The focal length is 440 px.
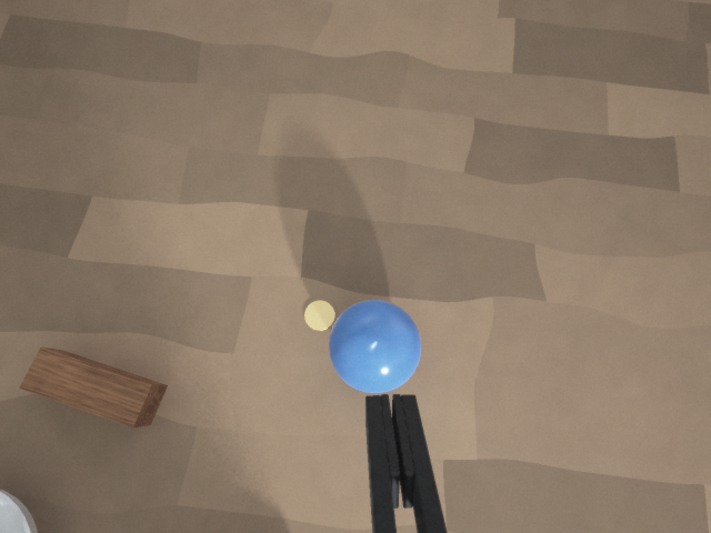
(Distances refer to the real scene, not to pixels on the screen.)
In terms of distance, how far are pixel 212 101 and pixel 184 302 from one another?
0.631 ft

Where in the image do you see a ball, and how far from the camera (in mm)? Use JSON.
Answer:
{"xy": [374, 345], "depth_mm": 285}

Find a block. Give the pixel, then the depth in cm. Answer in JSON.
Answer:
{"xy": [93, 388], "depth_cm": 30.7}

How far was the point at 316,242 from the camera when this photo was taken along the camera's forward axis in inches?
14.73

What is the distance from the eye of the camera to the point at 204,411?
33.2 cm

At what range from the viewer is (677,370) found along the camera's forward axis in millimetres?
353

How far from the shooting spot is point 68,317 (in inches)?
13.75

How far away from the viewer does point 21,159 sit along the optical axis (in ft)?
1.272

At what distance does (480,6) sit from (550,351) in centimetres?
35.5

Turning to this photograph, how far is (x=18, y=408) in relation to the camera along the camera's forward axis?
32.9cm

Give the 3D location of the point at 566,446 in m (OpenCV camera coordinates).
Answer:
(0.160, 0.137, 0.333)

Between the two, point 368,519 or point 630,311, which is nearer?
point 368,519

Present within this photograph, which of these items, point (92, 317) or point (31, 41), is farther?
point (31, 41)

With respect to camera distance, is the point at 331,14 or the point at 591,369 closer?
the point at 591,369

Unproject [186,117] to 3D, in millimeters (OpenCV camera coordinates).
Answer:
(-157, -138, 405)

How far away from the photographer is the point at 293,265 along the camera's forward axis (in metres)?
0.368

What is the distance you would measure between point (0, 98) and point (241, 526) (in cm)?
43.1

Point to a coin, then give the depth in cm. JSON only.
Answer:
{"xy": [319, 315], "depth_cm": 35.4}

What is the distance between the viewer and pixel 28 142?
1.288 ft

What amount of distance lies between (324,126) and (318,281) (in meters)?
0.150
